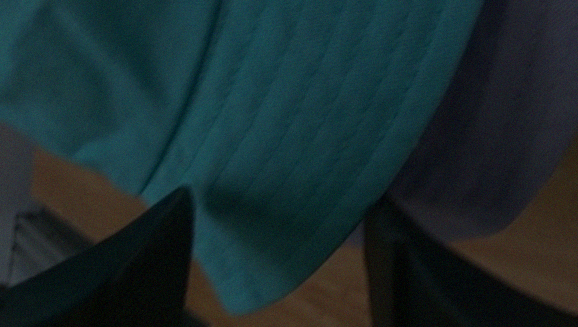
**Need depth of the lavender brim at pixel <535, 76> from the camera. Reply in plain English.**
It's roughly 12.7 cm from the lens.

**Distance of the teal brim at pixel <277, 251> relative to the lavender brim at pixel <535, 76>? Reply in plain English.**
Roughly 7.5 cm.

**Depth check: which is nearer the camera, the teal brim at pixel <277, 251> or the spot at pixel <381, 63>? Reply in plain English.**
Going with the spot at pixel <381, 63>.

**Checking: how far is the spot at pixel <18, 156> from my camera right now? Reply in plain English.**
Around 84.6 cm.

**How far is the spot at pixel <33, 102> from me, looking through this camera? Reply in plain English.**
I'd estimate 14.1 cm.

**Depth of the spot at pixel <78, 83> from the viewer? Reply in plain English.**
Maybe 13.3 cm.

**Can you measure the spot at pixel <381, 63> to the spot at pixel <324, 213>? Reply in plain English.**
I get 3.9 cm.

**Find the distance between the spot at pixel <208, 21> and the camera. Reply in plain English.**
That's 12.3 cm.

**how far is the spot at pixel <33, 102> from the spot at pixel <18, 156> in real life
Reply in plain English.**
Best guess: 77.7 cm.

